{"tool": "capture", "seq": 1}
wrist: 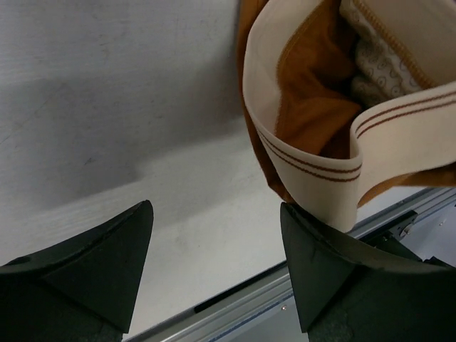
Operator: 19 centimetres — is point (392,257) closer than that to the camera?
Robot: Yes.
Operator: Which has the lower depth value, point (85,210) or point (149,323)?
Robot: Point (85,210).
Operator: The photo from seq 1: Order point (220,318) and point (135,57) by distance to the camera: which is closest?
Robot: Point (135,57).
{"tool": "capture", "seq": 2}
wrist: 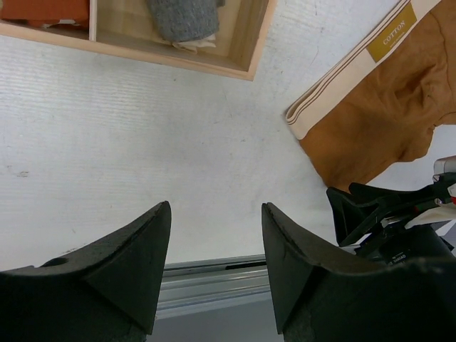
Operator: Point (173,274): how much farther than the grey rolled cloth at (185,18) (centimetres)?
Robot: About 21.0 centimetres.
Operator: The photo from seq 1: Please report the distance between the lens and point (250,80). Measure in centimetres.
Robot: About 13.3 centimetres.
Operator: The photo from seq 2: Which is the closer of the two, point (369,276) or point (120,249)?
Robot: Point (369,276).
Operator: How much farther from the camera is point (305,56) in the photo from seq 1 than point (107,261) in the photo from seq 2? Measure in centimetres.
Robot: 8.2 centimetres.
